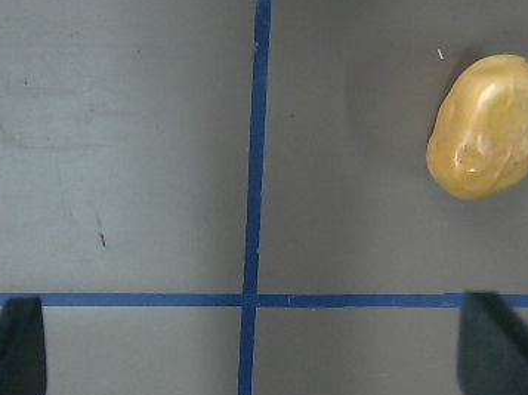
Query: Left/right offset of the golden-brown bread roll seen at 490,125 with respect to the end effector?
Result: Something like 6.0 inches right.
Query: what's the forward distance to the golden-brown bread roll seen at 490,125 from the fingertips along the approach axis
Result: 10.1 inches forward.
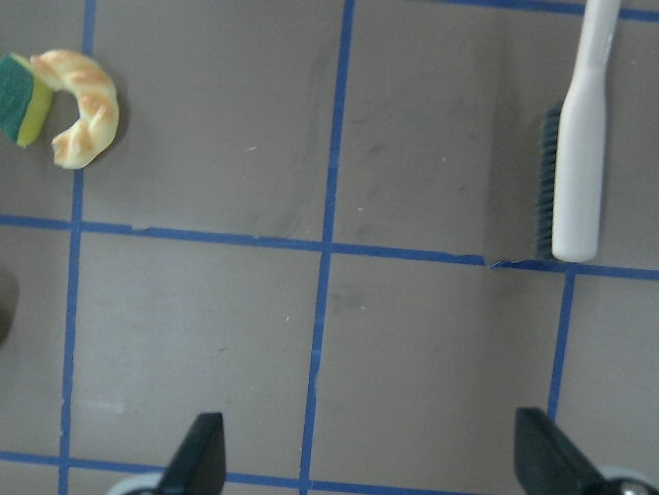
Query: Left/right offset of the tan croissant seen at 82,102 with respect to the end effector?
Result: Something like 9.5 inches left.
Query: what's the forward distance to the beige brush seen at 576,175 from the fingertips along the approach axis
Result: 9.9 inches forward.
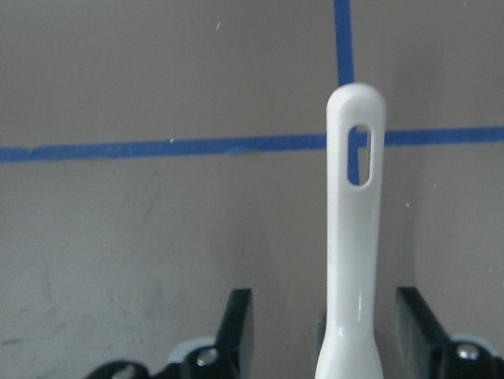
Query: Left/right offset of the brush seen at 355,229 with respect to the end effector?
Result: Something like 0.7 inches right.
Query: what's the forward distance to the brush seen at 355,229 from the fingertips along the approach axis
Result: 2.0 inches forward.
